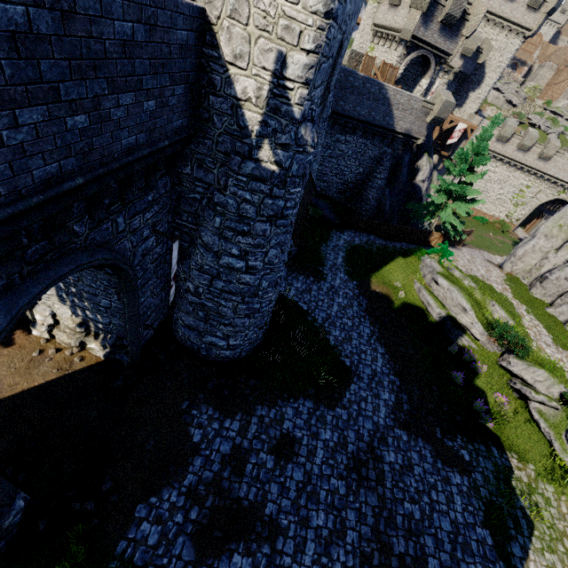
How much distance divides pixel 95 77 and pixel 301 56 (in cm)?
443

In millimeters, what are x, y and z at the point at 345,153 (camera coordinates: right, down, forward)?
(5209, -11055, 23984)

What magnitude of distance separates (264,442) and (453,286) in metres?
15.2

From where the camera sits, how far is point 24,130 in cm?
355

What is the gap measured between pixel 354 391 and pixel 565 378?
40.3ft

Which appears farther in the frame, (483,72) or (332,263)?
(483,72)

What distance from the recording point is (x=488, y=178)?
130 ft

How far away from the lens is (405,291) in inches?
806

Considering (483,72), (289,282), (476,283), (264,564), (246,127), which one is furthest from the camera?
(483,72)

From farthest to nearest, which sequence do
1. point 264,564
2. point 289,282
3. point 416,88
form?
point 416,88, point 289,282, point 264,564

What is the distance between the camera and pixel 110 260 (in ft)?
22.5

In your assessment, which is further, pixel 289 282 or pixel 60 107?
pixel 289 282

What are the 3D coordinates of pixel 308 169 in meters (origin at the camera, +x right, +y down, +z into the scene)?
(0.75, -3.51, 8.75)

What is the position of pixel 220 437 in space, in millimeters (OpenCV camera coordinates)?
(-2306, 5563, 10320)

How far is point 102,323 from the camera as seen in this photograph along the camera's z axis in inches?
408

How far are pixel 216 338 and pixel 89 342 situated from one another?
192 inches

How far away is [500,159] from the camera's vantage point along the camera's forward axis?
38.1 metres

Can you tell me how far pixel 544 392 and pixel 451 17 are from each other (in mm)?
27162

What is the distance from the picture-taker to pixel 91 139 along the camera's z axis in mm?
4613

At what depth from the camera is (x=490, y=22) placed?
3481 cm

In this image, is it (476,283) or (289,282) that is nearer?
(289,282)

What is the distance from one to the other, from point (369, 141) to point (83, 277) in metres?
23.3

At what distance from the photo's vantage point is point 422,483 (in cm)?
1107
